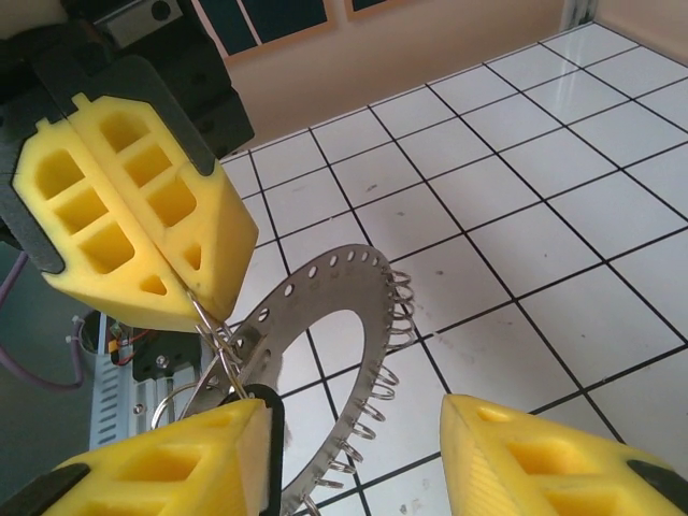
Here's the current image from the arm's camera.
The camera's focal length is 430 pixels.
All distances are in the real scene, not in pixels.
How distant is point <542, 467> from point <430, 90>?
~672 millimeters
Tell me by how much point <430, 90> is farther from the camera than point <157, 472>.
The gap is 591 millimeters.
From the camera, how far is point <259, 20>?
Close to 605 millimeters.
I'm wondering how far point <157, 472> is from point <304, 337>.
Just about 366 millimeters.
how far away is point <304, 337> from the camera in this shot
Close to 435 millimeters.
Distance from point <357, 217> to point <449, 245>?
120 millimeters
